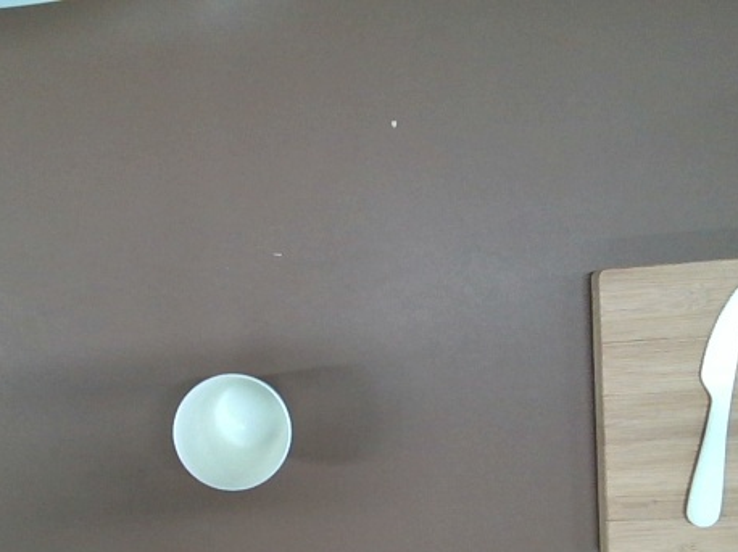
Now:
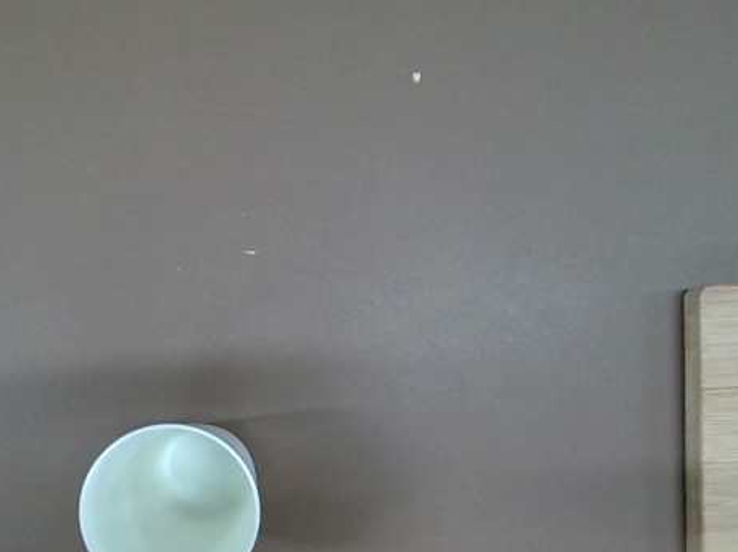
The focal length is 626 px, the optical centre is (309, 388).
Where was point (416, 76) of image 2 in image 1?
[393, 123]
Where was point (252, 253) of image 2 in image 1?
[279, 255]
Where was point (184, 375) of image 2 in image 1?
[233, 344]
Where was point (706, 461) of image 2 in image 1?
[606, 394]
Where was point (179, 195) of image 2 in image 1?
[226, 215]
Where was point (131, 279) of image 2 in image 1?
[193, 276]
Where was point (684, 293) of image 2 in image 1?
[590, 274]
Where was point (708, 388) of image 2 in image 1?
[606, 342]
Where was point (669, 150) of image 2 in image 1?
[578, 170]
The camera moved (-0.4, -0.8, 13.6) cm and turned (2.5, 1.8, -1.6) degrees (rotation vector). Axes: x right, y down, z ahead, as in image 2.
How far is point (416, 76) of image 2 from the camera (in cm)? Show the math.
Match in image 1: (393, 123)
Lens distortion: small
Without the rotation = (393, 123) rotated by (-2.5, -1.8, 1.6) degrees = (379, 158)
Disparity in y = 158 - 76 = 82 px
Pixels from centre = 158 - 388 = -230 px
Depth = (focal length * move down - pixels from centre * move ahead) / disparity = (626 * (-0.8) - (-230) * 13.6) / 82 = (-500.8 - (-3128)) / 82 = 2627.2 / 82 = 32.0 cm
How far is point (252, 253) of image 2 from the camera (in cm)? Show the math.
Match in image 1: (279, 255)
Lens distortion: small
Without the rotation = (279, 255) rotated by (-2.5, -1.8, 1.6) degrees = (263, 282)
Disparity in y = 282 - 253 = 29 px
Pixels from centre = 282 - 388 = -106 px
Depth = (focal length * move down - pixels from centre * move ahead) / disparity = (626 * (-0.8) - (-106) * 13.6) / 29 = (-500.8 - (-1441.6)) / 29 = 940.8 / 29 = 32.4 cm
